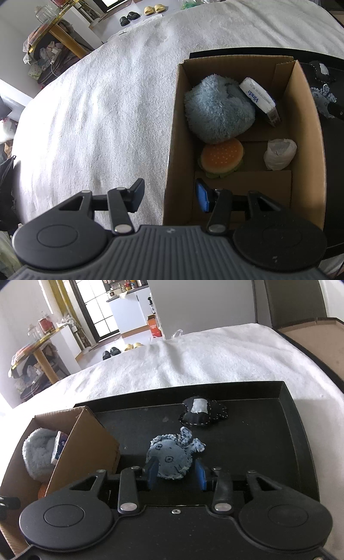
**Question:** The black stitched toy at x=199, y=413 and the black tray at x=257, y=443: distance?
**Answer:** Approx. 8.4 centimeters

**Question:** What's the camera's distance to the black tray at x=257, y=443?
**Answer:** Approx. 17.5 centimeters

**Question:** Which of these is closer to the viewer: the point at x=47, y=358 or the black stitched toy at x=199, y=413?
**Answer:** The black stitched toy at x=199, y=413

